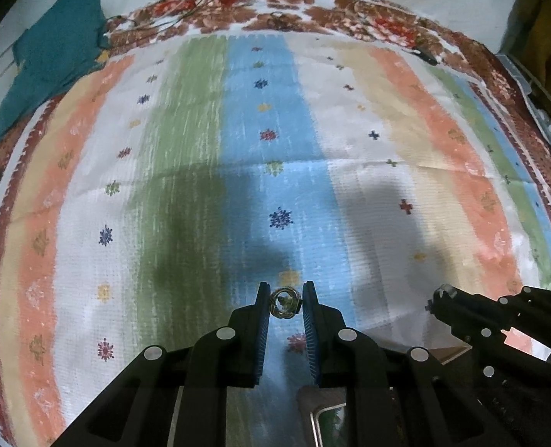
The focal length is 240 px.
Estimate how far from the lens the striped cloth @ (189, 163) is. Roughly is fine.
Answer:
25 cm
